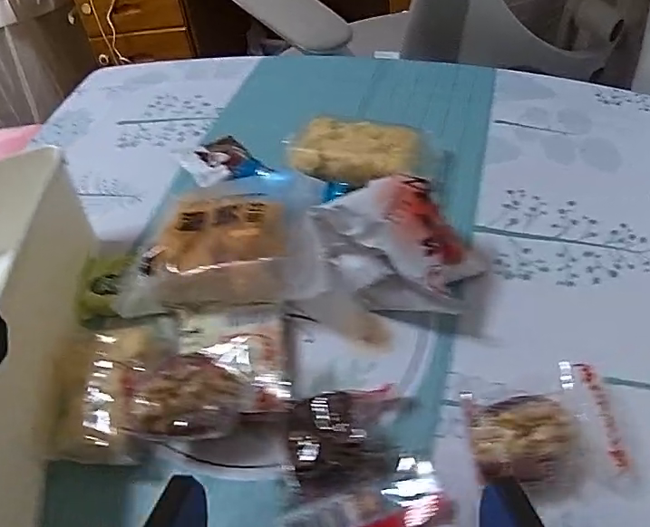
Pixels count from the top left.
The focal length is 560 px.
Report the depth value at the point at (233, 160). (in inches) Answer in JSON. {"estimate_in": 16.1}
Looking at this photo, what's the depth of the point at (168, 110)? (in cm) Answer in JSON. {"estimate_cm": 50.2}
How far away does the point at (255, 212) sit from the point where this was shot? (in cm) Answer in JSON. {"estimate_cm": 31.9}
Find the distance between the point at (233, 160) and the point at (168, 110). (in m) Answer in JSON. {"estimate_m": 0.142}
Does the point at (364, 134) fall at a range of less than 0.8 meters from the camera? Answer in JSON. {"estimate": true}
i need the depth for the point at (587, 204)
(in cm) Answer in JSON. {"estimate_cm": 36.4}
